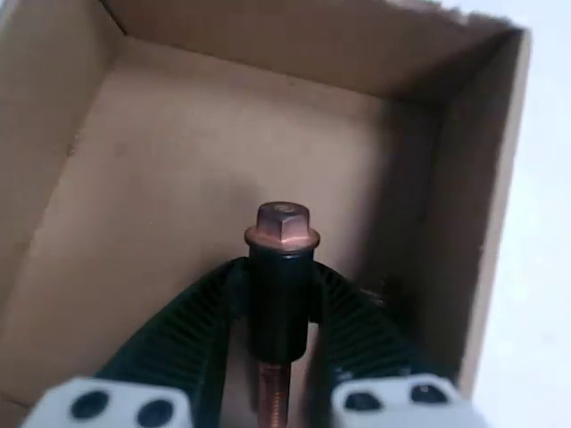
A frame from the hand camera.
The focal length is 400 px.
What is the distance between the camera and pixel (x=56, y=185)? [millimeters] Answer in JSON.
Answer:
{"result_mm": 175}
Where along the depth axis is pixel (x=124, y=324), counting from the camera? [millimeters] Answer in JSON.
Answer:
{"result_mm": 161}
Tell me if pixel (x=26, y=292) is beyond 200mm from the camera. Answer in JSON.
Answer:
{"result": false}
I want to know how far pixel (x=78, y=61) is from the camera. [millimeters] Answer in JSON.
Answer:
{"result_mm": 169}
Please compute the straight-line distance between pixel (x=219, y=252) and pixel (x=26, y=292). [millimeters] Answer in JSON.
Answer:
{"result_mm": 80}
Could you work out the distance between pixel (x=56, y=185) and pixel (x=460, y=385)? [millimeters] Answer in JSON.
Answer:
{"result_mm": 169}
Not the pixel distance, the real one: how far is pixel (x=564, y=33) from pixel (x=124, y=324)? [millimeters] Answer in JSON.
Answer:
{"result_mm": 226}
Please tell me whether pixel (x=564, y=33) or pixel (x=460, y=385) is farther from the camera. Answer in JSON.
Answer:
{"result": "pixel (x=564, y=33)"}
